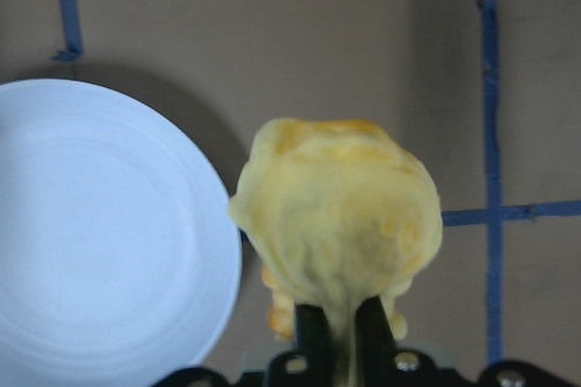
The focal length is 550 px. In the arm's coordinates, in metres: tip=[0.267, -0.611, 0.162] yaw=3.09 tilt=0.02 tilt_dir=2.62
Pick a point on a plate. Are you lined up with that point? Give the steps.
Plate: at (75, 251)
Spot straight below the gripper: (309, 187)
Offset right in the picture: about -0.140 m
Offset up in the picture: about -0.035 m
Picture right, in the arm's axes = (cos(yaw), sin(yaw)) = (cos(3.09), sin(3.09)) = (-0.999, 0.052)
Picture up, in the arm's axes = (-sin(yaw), cos(yaw)) = (-0.052, -0.999)
Move = offset right * picture right + offset up * picture up = -0.140 * (-0.999, 0.052) + (-0.035) * (-0.052, -0.999) = (0.142, 0.028) m
Target = tip + move = (0.267, -0.611) + (0.142, 0.028) = (0.409, -0.583) m
Distance to move = sqrt(0.142^2 + 0.028^2) = 0.145 m
Lined up (within 0.02 m)? 0.145 >= 0.02, so no
